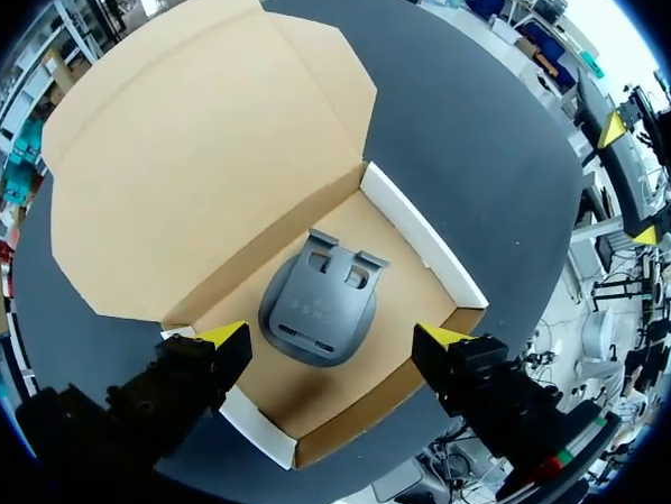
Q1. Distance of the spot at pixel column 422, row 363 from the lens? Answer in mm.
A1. 94

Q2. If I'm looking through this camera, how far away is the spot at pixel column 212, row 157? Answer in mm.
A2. 114

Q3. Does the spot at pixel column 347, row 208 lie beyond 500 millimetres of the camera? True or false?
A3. False

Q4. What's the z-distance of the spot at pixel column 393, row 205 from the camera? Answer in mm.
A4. 166

